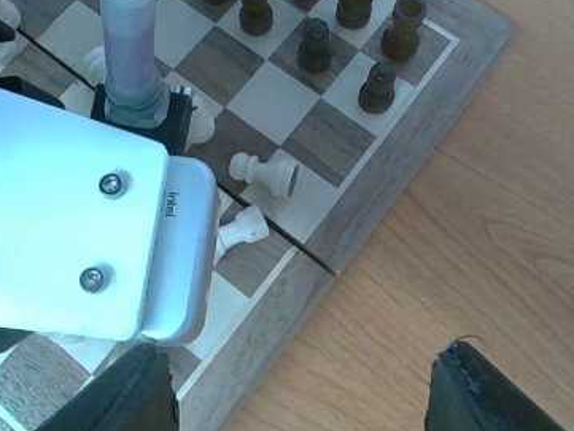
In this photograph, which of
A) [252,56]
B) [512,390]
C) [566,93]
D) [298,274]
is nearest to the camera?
[512,390]

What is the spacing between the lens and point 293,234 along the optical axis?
258 mm

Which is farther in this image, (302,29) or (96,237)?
(302,29)

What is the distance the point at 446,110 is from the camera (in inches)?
10.69

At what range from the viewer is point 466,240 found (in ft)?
0.928

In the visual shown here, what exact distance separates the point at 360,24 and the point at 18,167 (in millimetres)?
188

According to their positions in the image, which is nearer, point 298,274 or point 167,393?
point 167,393

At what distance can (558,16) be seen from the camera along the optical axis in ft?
1.015

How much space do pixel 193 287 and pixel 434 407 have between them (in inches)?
2.31

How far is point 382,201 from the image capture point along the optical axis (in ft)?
0.857

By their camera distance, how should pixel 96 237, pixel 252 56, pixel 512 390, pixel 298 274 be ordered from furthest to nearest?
pixel 252 56
pixel 298 274
pixel 96 237
pixel 512 390

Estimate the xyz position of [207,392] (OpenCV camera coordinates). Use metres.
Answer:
(-0.030, 0.067, 0.245)

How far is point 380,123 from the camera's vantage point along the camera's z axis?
0.270 metres

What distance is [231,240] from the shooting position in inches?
9.75

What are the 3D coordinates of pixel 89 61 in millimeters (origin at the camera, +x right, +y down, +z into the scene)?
(-86, -68, 269)

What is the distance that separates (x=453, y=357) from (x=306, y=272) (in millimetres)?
170

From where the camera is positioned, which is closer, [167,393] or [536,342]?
[167,393]

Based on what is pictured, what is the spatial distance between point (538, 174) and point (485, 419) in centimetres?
24.3

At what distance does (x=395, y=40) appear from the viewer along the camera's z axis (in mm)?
267

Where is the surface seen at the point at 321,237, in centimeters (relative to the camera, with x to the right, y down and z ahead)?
(1.4, 0.9, 25.8)

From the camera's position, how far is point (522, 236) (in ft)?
0.928

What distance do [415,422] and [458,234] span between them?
0.270 feet

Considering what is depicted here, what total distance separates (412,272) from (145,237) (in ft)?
0.566
